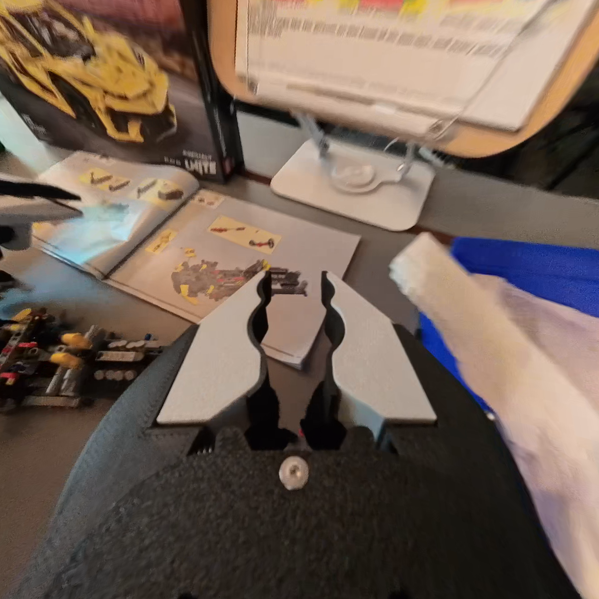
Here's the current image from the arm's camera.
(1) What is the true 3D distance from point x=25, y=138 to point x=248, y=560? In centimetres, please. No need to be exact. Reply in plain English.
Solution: The direct distance between point x=25, y=138 and point x=248, y=560 works out to 75 cm.
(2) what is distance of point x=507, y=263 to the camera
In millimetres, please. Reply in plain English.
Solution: Point x=507, y=263 is at a depth of 204 mm.
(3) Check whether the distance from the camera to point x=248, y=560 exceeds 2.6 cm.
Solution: yes
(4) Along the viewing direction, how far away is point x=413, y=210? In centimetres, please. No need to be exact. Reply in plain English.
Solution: Point x=413, y=210 is at a depth of 36 cm.
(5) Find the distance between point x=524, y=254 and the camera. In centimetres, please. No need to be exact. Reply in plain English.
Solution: The camera sees point x=524, y=254 at a depth of 20 cm.
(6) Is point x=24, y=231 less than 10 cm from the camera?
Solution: no
